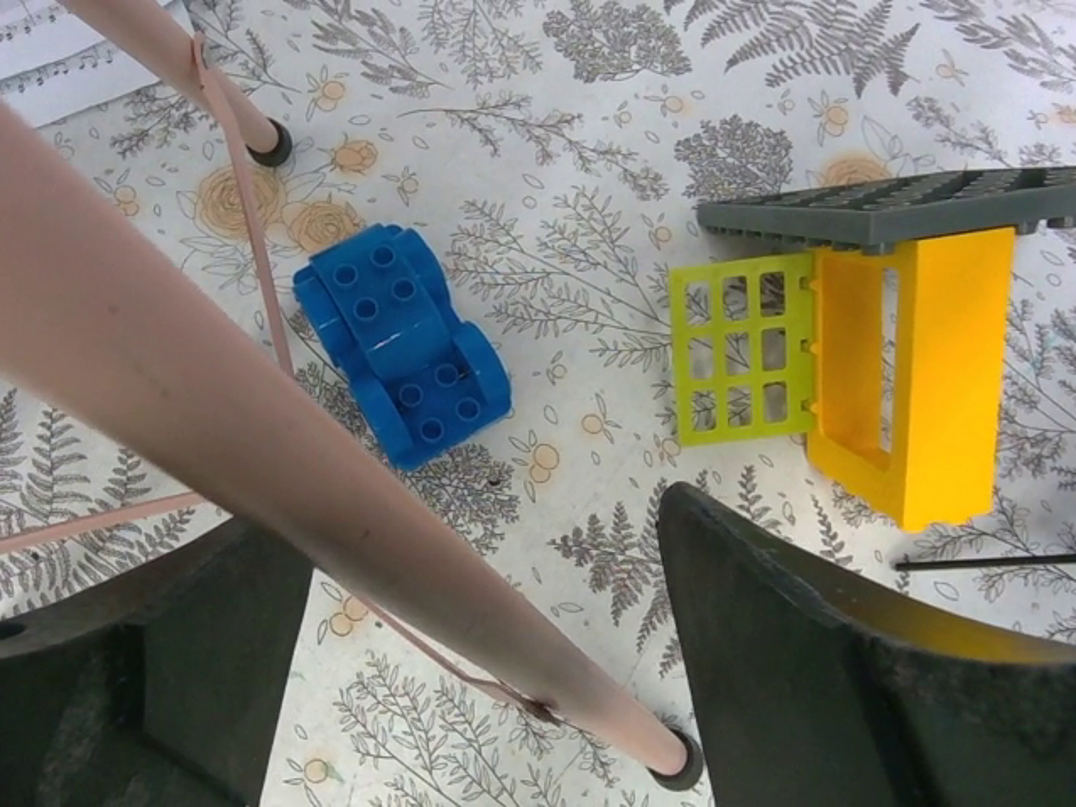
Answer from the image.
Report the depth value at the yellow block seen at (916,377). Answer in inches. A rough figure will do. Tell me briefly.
Depth: 9 inches.
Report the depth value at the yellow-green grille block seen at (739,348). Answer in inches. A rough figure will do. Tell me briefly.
Depth: 11 inches.
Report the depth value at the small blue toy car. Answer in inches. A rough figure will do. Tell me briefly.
Depth: 11 inches.
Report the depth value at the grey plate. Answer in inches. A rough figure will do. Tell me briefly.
Depth: 9 inches.
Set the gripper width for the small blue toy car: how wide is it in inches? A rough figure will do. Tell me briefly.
My estimate is 2 inches.
